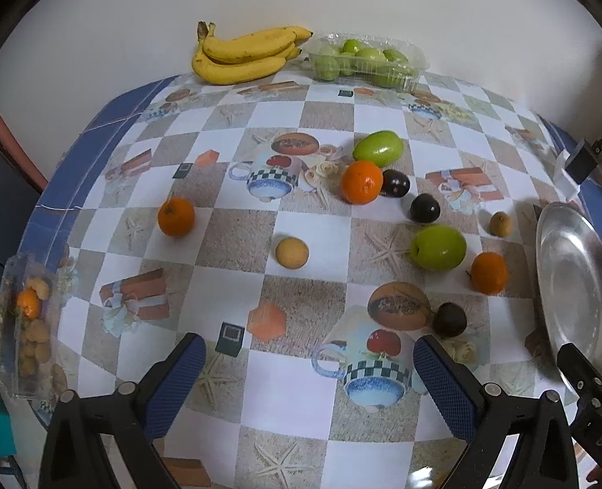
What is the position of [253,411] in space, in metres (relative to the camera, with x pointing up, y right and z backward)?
(-0.121, -0.035, -0.151)

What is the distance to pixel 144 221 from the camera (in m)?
0.24

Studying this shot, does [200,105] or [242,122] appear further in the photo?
[200,105]

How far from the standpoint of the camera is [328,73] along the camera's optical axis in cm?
31.9

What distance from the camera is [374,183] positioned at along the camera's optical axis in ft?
0.64

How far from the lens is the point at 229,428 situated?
14.5 cm

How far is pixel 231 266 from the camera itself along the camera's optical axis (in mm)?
206

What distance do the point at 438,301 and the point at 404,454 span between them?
0.13 meters

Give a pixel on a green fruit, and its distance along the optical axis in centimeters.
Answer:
(438, 247), 16.6 centimeters

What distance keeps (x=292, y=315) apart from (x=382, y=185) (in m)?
0.14

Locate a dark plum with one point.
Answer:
(449, 319)

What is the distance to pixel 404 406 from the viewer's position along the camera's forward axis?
0.14 m

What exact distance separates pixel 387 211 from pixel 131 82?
2.248 feet

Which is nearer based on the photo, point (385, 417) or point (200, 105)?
point (385, 417)

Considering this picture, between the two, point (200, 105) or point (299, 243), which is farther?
point (200, 105)

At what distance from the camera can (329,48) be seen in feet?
1.08

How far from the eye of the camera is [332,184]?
236 millimetres

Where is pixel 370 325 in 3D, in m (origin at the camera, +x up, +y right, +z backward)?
(-0.060, 0.052, -0.175)

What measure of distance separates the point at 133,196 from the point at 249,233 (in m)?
0.17
